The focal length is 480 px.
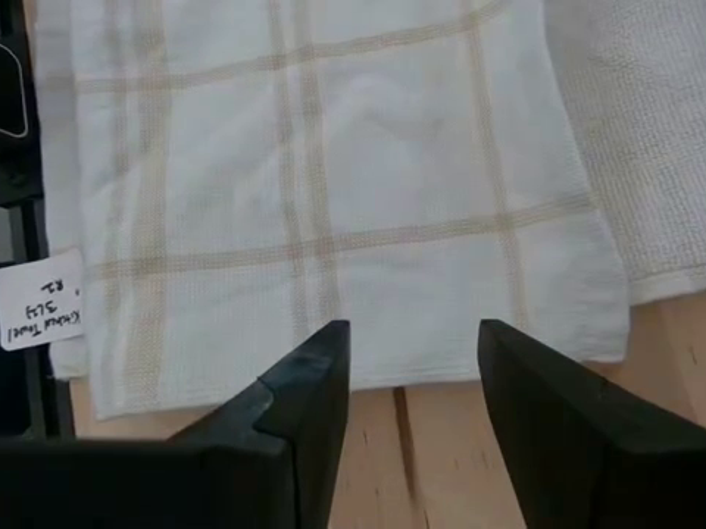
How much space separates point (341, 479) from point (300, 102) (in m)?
0.150

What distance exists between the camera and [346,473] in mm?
179

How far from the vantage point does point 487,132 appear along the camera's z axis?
0.593 feet

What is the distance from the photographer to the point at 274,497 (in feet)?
0.157

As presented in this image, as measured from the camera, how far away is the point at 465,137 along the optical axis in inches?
7.19

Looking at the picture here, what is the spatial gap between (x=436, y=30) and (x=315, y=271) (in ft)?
0.358

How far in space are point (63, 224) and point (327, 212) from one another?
11.9 centimetres

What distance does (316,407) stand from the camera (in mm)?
66

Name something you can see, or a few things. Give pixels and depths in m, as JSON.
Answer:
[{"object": "white label", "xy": [37, 300], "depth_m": 0.210}]

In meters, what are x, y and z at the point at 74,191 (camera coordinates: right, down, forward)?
(-0.123, -0.032, 0.215)

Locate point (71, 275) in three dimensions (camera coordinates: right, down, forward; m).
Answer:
(-0.120, 0.005, 0.208)

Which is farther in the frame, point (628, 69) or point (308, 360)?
point (628, 69)

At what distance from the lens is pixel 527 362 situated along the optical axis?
79mm

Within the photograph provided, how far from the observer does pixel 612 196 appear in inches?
6.68

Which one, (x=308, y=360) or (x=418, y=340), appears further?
(x=418, y=340)

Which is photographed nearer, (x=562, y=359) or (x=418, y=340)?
(x=562, y=359)

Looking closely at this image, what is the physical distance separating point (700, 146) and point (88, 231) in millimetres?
245

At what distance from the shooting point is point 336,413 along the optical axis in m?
0.080
